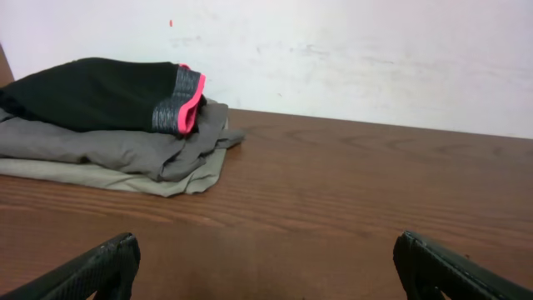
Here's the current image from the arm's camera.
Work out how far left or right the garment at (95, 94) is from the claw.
left by 24.7 centimeters
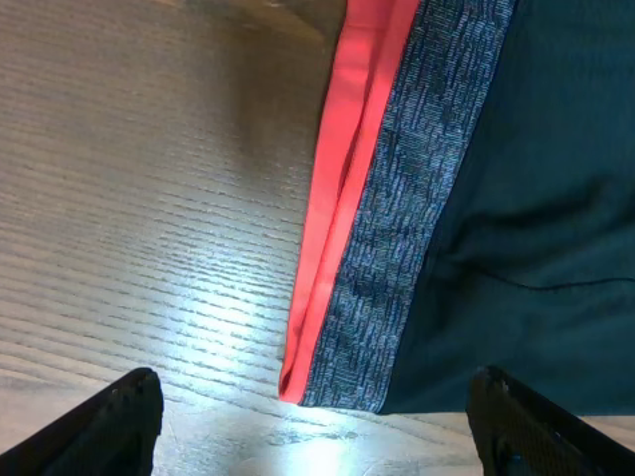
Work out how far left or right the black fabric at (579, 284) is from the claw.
right by 13.1 centimeters
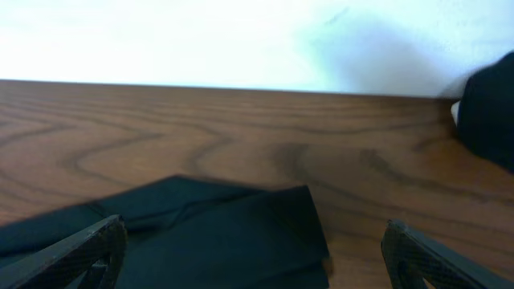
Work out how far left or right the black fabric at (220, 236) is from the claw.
left by 2.9 centimeters
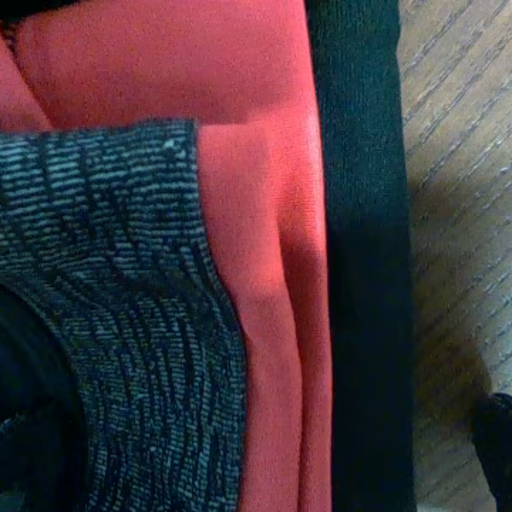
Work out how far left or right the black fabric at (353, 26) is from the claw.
right by 1.5 centimeters
